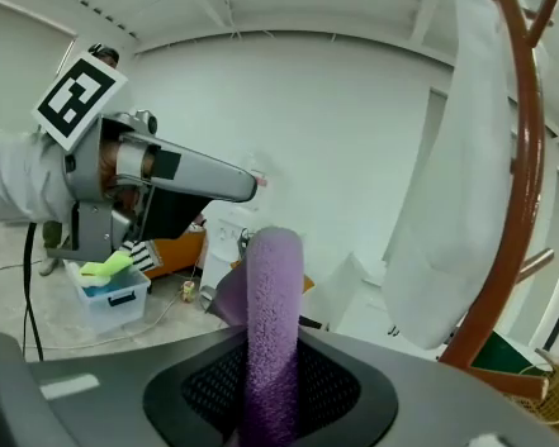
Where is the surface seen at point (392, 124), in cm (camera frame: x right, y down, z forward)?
(91.9, -81.6, 135.0)

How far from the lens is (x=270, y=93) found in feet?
5.06

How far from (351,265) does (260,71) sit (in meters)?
1.89

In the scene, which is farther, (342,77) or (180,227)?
(342,77)

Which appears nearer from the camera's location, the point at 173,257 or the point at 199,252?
the point at 173,257

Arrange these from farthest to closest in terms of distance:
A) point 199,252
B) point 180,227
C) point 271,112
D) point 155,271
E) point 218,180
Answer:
point 199,252 → point 271,112 → point 155,271 → point 180,227 → point 218,180

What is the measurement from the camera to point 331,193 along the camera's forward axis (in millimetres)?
1492

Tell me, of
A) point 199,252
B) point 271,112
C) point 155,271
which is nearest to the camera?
point 155,271

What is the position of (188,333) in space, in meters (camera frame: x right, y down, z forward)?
(-0.617, 0.740, 1.098)

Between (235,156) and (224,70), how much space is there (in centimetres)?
95.2

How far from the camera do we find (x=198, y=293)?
1.56 metres

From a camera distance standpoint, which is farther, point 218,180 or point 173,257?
point 173,257

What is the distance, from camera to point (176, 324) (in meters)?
1.13

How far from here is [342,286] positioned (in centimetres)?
137.9

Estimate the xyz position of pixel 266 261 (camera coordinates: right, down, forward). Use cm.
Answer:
(-0.6, 1.9, 9.5)

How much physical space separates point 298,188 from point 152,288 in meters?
1.50

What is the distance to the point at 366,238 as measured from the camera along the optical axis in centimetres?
143.6

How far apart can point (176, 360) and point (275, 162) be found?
162.2 cm

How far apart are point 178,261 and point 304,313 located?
1217 millimetres

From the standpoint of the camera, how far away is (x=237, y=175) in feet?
0.46

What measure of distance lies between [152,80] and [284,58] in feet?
5.35

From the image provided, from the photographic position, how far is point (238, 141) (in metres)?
1.61

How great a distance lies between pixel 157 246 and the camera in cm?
128.9
